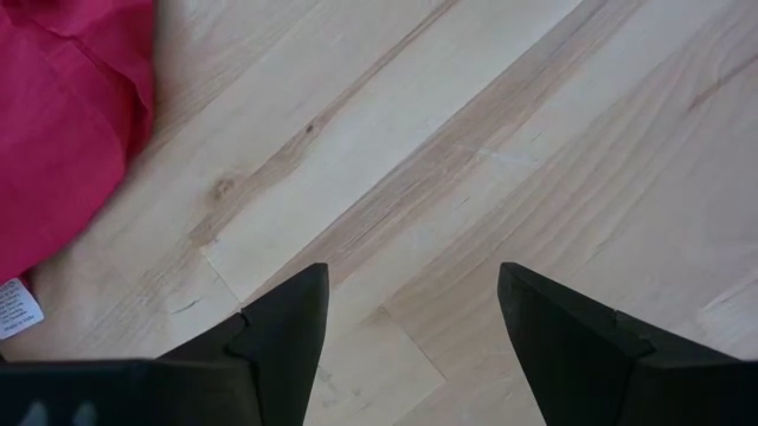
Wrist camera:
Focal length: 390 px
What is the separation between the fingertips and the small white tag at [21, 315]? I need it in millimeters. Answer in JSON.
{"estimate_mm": 240}

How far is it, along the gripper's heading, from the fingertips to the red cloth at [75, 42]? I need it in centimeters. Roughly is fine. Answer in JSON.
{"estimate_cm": 10}

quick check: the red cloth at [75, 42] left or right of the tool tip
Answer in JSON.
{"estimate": "left"}

